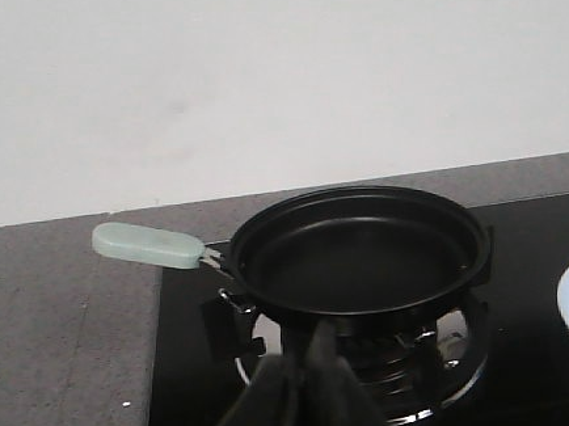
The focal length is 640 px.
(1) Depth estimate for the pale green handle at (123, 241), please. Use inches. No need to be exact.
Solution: 15 in
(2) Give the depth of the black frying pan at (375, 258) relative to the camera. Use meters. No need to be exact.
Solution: 0.44 m
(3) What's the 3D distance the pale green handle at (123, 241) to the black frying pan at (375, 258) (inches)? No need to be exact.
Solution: 7 in
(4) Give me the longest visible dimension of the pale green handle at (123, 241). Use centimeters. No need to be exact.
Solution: 6 cm
